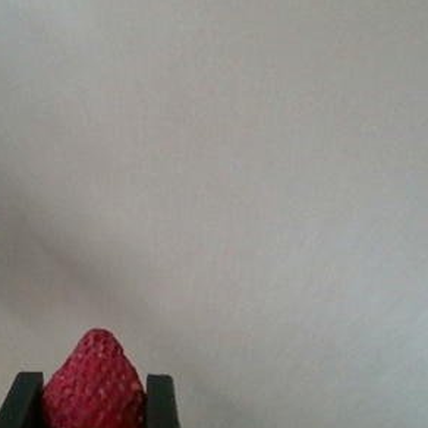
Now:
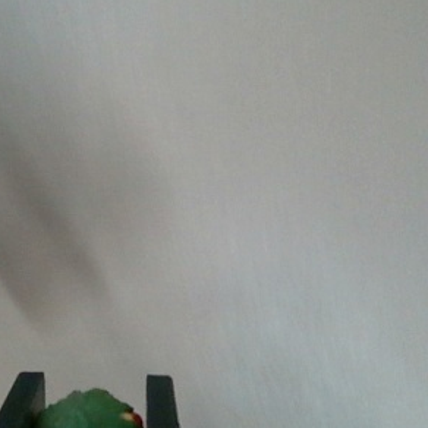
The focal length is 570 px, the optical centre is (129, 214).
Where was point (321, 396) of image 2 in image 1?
[313, 153]
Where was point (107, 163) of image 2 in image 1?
[39, 1]
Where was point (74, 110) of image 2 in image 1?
out of view
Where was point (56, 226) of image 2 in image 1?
[12, 74]
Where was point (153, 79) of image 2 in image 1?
out of view
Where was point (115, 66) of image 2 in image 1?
out of view
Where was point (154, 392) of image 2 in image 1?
on the gripper
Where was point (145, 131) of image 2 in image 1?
out of view
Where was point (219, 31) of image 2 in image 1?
out of view
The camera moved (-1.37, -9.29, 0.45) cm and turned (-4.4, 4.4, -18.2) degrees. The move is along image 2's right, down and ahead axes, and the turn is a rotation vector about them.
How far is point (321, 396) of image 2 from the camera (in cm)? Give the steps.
In image 1: (313, 153)
Lens distortion: small
With the camera's turn undone = (313, 153) rotated by (4.4, -4.4, 18.2) degrees = (284, 164)
Shift in y = 164 - 396 = -232 px
Pixels from centre = 164 - 214 = -50 px
Depth = (focal length * move down - pixels from centre * move ahead) / shift = (570 * (-9.29) - (-50) * 0.45) / (-232) = (-5295.3 - (-22.5)) / (-232) = -5272.8 / (-232) = 22.7 cm
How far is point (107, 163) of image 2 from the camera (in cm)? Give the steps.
In image 1: (39, 1)
Lens distortion: small
With the camera's turn undone = (39, 1) rotated by (4.4, -4.4, 18.2) degrees = (72, -78)
Shift in y = -78 - 163 = -241 px
Pixels from centre = -78 - 214 = -292 px
Depth = (focal length * move down - pixels from centre * move ahead) / shift = (570 * (-9.29) - (-292) * 0.45) / (-241) = (-5295.3 - (-131.4)) / (-241) = -5163.9 / (-241) = 21.4 cm
